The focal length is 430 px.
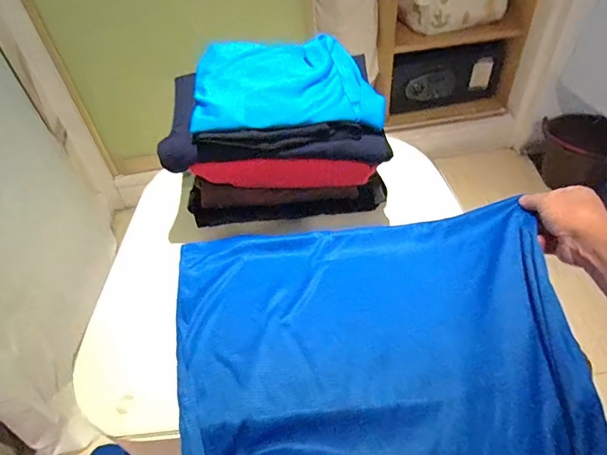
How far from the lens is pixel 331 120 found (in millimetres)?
580

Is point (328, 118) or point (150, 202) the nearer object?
point (328, 118)

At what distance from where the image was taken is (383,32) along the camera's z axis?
1.51 meters

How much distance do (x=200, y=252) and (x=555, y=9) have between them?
139.5 centimetres

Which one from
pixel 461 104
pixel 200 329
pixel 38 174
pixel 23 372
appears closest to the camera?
pixel 200 329

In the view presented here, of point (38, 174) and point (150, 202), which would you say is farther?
point (38, 174)

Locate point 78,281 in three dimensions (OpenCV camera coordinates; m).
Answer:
(-0.616, 0.148, 1.179)

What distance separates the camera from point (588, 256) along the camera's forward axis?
46.2 cm

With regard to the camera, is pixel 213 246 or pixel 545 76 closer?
pixel 213 246

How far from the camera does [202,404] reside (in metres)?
0.51

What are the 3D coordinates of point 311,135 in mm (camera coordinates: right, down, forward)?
(12, -128, 594)

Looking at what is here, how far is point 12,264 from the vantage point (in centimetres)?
92.4

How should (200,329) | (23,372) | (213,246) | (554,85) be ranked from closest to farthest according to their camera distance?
(200,329), (213,246), (23,372), (554,85)

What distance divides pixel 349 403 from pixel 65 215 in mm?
1023

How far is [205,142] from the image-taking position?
0.59 meters

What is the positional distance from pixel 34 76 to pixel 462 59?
1.42 metres

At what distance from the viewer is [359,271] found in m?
0.63

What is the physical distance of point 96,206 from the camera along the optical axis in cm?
140.0

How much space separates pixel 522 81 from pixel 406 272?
4.245 ft

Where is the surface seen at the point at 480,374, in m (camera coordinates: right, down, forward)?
(0.202, 0.167, 0.490)

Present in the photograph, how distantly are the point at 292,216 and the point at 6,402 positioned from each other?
0.71 m

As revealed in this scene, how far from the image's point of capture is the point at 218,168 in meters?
0.62

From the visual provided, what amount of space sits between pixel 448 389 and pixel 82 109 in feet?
4.47
